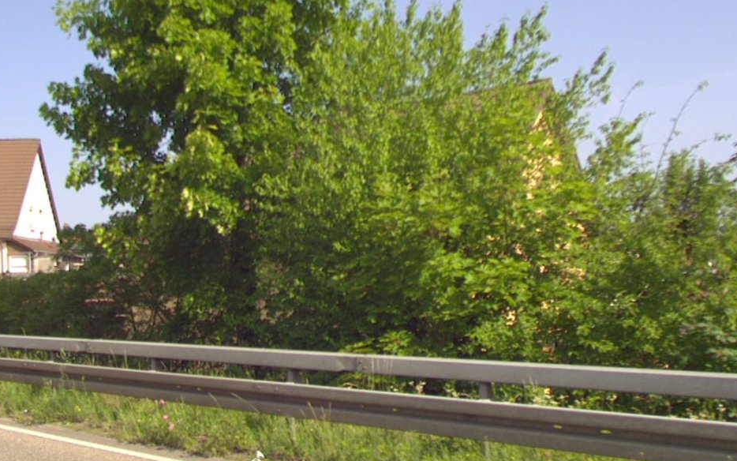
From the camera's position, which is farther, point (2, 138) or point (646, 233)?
point (2, 138)

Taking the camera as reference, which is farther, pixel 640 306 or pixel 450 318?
pixel 450 318

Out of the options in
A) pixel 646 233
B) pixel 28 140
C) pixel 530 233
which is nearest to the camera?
pixel 646 233

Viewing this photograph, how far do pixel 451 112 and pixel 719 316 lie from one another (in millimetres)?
3506

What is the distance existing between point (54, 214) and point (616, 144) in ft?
158

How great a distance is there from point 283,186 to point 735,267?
15.2 feet

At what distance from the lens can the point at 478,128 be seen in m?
8.92

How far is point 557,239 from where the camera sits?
8818 millimetres

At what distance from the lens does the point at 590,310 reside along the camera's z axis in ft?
25.6

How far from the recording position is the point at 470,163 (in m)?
10.2

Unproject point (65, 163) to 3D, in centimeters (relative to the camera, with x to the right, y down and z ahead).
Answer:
(-415, -90, 1045)

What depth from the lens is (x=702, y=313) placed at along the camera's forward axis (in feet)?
24.6

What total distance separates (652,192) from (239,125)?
5.11 meters

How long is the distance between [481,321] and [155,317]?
5894 mm

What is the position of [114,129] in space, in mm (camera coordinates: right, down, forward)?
(-3637, -1406, 11006)

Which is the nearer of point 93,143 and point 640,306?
point 640,306

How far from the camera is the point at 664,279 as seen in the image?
8471mm

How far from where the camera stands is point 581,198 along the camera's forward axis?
8370 millimetres

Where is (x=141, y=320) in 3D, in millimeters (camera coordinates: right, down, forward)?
(-4016, 1530, 13505)

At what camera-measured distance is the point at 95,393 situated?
29.7 feet

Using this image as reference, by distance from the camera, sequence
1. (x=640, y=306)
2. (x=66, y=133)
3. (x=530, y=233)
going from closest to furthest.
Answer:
(x=640, y=306), (x=530, y=233), (x=66, y=133)

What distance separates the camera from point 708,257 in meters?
7.66

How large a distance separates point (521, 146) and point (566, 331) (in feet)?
5.99
